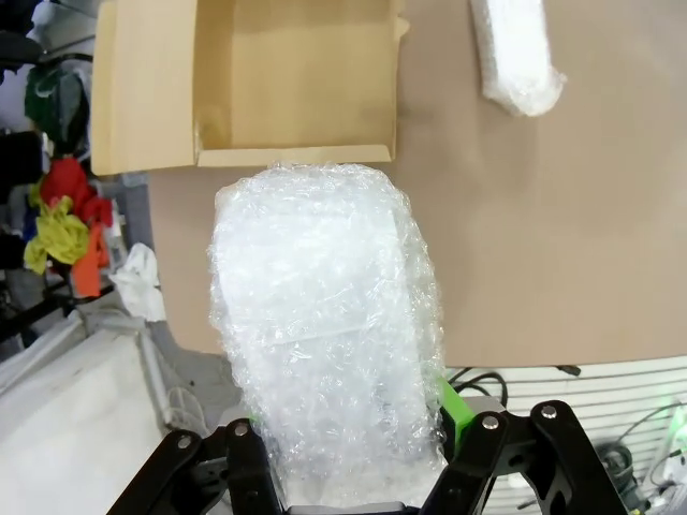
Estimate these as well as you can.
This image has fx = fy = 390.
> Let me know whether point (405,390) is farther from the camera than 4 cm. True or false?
true
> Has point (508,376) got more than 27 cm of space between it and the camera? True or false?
true
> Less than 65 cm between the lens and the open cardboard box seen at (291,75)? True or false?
true
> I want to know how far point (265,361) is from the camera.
I'd say 9.4 cm.
